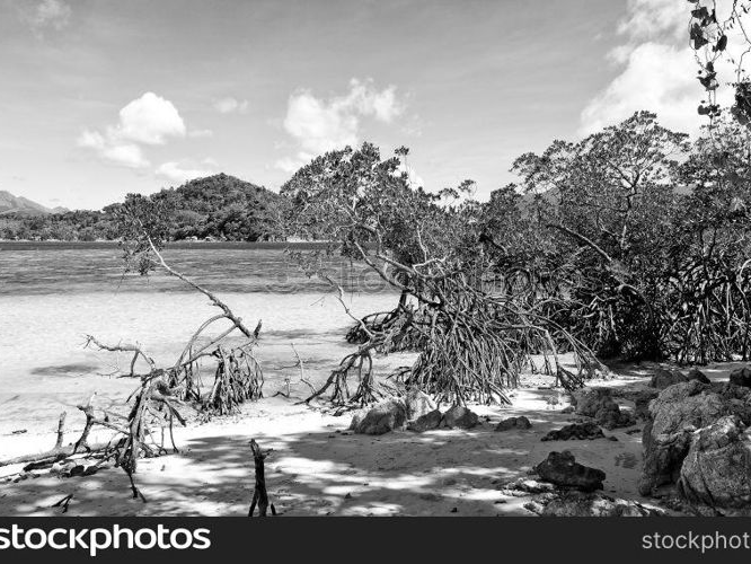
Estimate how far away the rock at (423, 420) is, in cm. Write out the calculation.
Edges: (407, 430), (443, 414)
True size ≈ 43.5 cm
Apparent size = sqrt((443 - 407)^2 + (430 - 414)^2) = 39 px
Focal length ≈ 590 px
Distance from the camera = focal length * true size / apparent size = 590 * 43.5 / 39 = 658.1 cm
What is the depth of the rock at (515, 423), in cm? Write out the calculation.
Edges: (495, 426), (532, 424)
True size ≈ 39.8 cm
Apparent size = sqrt((532 - 495)^2 + (426 - 424)^2) = 37 px
Distance from the camera = focal length * true size / apparent size = 590 * 39.8 / 37 = 634.6 cm
